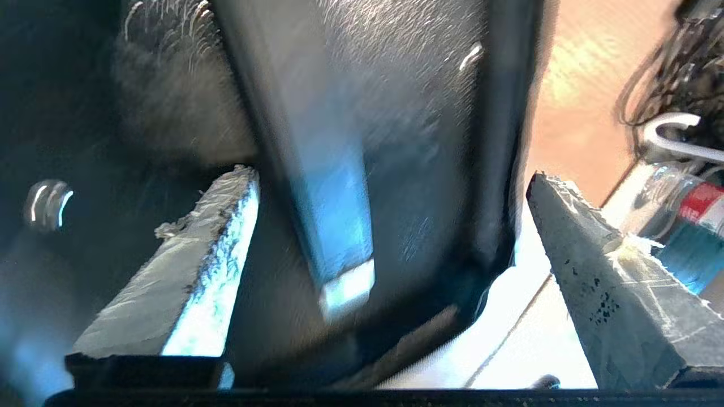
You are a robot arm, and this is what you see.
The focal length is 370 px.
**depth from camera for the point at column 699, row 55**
47.7 centimetres

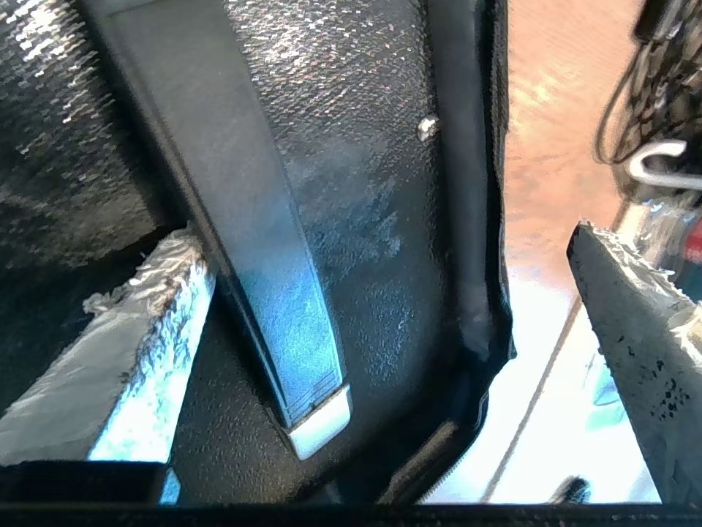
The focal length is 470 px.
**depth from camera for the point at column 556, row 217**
50.9 centimetres

